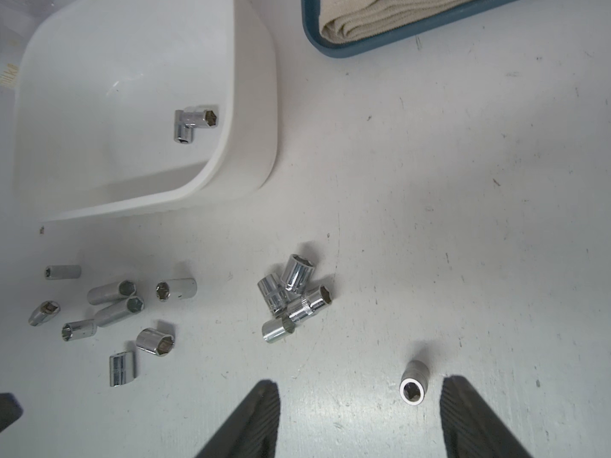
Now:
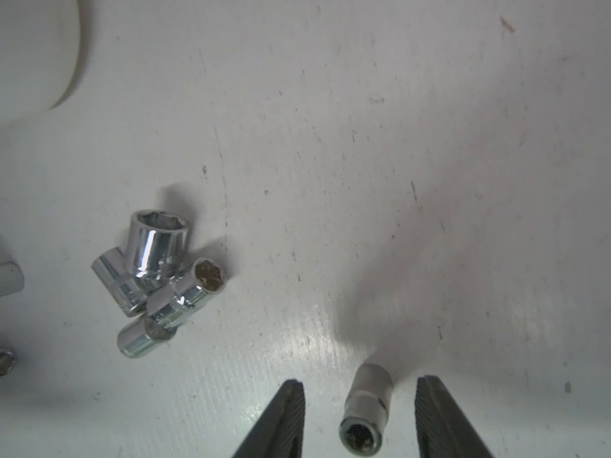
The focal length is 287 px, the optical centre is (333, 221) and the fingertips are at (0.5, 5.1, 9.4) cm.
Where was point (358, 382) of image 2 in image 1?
[407, 372]
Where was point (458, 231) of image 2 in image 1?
[471, 282]
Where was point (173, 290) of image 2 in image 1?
[305, 301]
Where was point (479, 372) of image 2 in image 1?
[484, 370]
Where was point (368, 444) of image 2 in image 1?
[416, 397]
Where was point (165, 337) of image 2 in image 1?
[290, 332]
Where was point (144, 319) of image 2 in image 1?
[281, 318]
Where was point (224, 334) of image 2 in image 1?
[324, 335]
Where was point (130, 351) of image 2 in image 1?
[267, 338]
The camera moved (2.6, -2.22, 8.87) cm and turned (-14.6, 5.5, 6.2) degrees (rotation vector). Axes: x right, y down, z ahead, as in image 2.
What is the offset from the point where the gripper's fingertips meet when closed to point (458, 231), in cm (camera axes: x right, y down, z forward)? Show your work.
In image 1: (471, 282)
Lens distortion: small, but non-square pixels can throw off triangulation
Estimated depth ~ 9.4 cm
Right of the camera = (x - centre x) * depth / focal length = (458 - 333) * 9.4 / 287 = 4.1 cm
Down from the camera = (y - centre y) * depth / focal length = (231 - 221) * 9.4 / 287 = 0.3 cm
From the fingertips = (right, down, depth) - fingertips = (4.1, 0.3, 9.4) - (0.5, 5.1, 9.4) = (3.6, -4.8, 0.0) cm
Between the fingers? no
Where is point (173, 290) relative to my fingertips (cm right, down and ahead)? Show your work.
In image 1: (305, 301)
Lens distortion: small
Corrected for the turn = (305, 301) rotated by (14.6, -5.5, -6.2) degrees = (283, 230)
Parallax in x = 283 - 173 = 110 px
Pixels from centre = 283 - 333 = -50 px
Depth = (focal length * move right - pixels from centre * move ahead) / parallax = (287 * 2.6 - (-50) * 8.87) / 110 = (746.2 - (-443.5)) / 110 = 1189.7 / 110 = 10.8 cm
Right of the camera = (x - centre x) * depth / focal length = (173 - 333) * 10.8 / 287 = -6.0 cm
Down from the camera = (y - centre y) * depth / focal length = (290 - 221) * 10.8 / 287 = 2.6 cm
From the fingertips = (right, down, depth) - fingertips = (-6.0, 2.6, 10.8) - (0.5, 5.1, 9.4) = (-6.5, -2.5, 1.4) cm
Between the fingers? no
